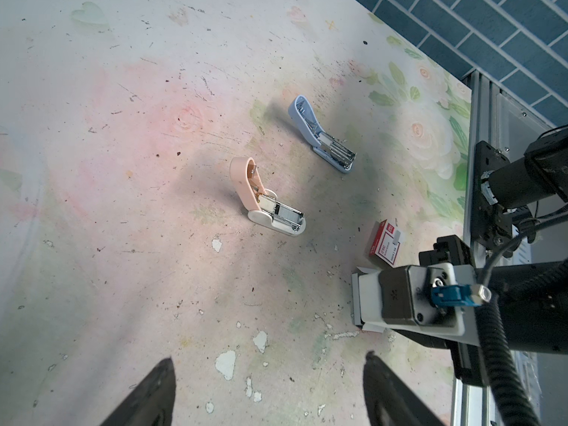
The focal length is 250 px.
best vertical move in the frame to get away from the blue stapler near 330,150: down
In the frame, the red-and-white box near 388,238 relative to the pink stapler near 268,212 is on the right.
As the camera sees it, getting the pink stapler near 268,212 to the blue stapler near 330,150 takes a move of 8.1cm right, 7.7cm up and 6.1cm forward.
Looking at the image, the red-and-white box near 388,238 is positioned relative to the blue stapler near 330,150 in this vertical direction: down.
